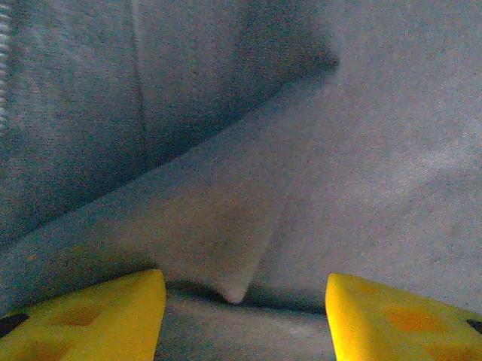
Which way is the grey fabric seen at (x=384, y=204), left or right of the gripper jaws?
right
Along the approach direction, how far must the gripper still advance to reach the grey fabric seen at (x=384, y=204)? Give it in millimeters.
38 mm
